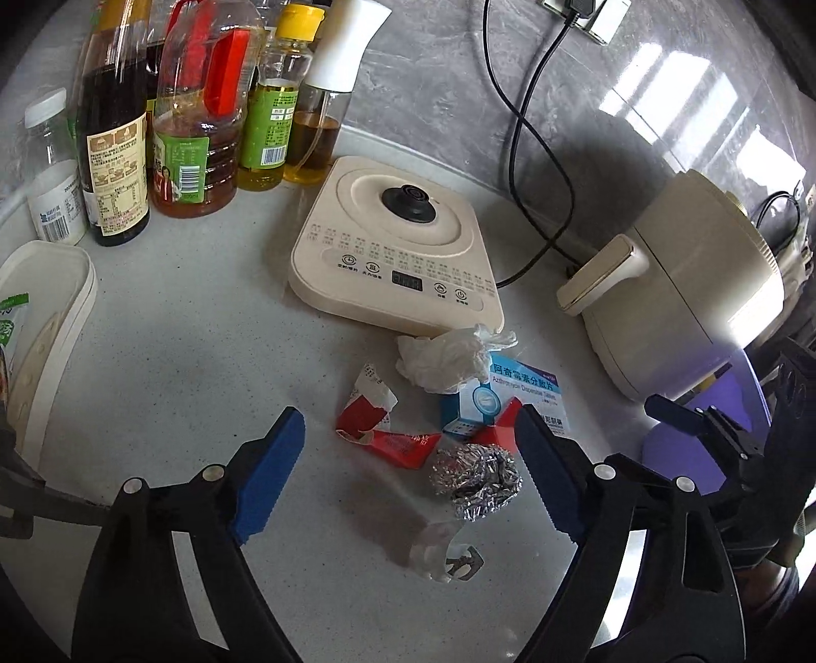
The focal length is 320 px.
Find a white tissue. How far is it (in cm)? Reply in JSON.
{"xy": [440, 364], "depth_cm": 17.9}
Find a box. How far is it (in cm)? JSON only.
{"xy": [477, 406], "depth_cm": 18.5}
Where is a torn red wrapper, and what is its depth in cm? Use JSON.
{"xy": [363, 422], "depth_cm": 16.3}
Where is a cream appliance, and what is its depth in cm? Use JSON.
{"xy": [389, 249], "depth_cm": 24.1}
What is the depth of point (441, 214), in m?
0.308
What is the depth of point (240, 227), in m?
0.228
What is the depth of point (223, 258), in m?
0.203
